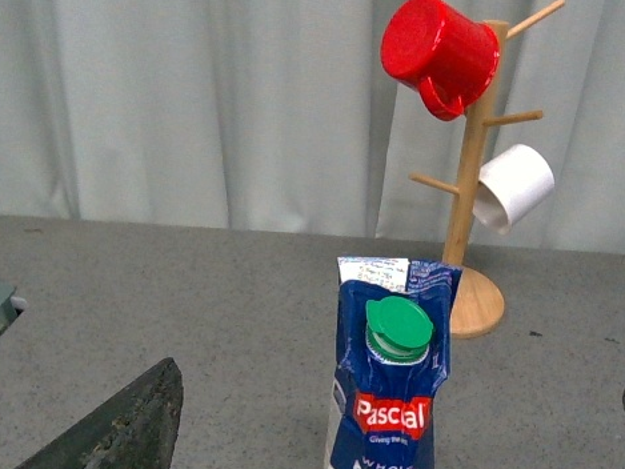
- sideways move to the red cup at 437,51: 54 mm right
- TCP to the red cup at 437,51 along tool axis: 342 mm
